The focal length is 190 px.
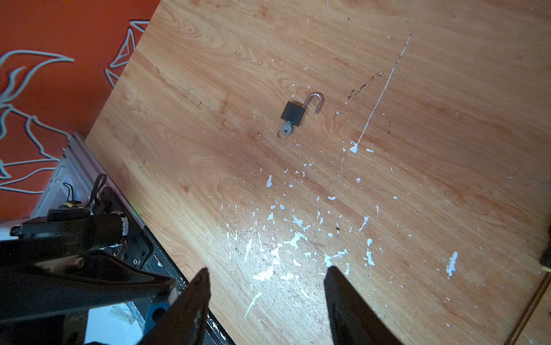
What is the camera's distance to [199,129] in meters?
0.39

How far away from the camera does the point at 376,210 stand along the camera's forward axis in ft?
0.88

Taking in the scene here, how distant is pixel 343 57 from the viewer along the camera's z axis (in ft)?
1.01

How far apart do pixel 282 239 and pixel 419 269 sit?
182 millimetres

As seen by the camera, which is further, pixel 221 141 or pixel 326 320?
pixel 221 141

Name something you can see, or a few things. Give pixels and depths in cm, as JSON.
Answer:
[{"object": "small black padlock", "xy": [293, 113], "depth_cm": 31.4}]

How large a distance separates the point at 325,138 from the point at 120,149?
0.47m

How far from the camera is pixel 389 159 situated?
0.888ft

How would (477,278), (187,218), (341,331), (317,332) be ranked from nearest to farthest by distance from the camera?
(341,331) → (477,278) → (317,332) → (187,218)

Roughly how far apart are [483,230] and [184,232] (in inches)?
17.43

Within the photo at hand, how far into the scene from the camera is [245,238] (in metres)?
0.33

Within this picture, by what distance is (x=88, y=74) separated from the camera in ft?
1.61

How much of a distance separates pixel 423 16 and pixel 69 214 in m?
0.64

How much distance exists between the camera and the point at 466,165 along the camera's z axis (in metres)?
0.24

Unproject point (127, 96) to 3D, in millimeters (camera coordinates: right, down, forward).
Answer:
(-349, -162, 476)

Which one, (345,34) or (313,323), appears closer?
(313,323)

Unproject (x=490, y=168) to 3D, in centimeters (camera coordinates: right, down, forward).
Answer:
(26.8, 0.3, 23.3)

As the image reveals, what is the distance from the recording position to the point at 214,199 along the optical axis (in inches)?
14.08
